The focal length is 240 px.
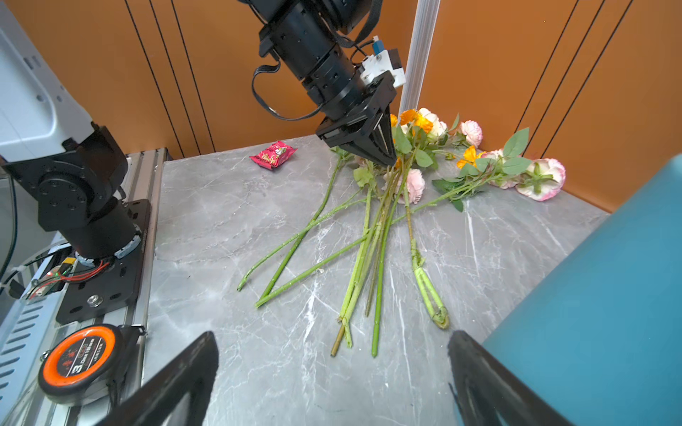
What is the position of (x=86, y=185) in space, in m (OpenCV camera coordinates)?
(-0.256, -0.020, 0.248)

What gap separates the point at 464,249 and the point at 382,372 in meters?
0.21

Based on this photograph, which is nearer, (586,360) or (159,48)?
(586,360)

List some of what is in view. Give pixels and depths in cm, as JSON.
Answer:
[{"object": "red snack packet", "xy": [272, 154], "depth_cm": 51.5}, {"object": "blue vase", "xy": [597, 295], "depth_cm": 10.2}]

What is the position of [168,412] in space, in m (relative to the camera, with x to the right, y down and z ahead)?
(-0.047, 0.055, 0.068)

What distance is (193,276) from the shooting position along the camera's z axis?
30.5 cm

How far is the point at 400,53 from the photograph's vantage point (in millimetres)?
717

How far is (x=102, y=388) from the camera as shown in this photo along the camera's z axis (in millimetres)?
202

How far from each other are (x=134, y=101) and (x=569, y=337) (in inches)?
28.00

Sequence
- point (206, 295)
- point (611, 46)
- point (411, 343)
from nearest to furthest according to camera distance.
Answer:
1. point (411, 343)
2. point (206, 295)
3. point (611, 46)

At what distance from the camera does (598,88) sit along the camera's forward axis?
429 mm

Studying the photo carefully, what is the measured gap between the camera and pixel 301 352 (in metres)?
0.24

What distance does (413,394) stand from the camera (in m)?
0.21

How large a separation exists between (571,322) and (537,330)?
0.03 meters

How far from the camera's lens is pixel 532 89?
1.681 ft

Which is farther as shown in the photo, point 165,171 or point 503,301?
point 165,171

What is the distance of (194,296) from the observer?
28.3 centimetres

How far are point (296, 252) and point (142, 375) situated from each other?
19.0 cm
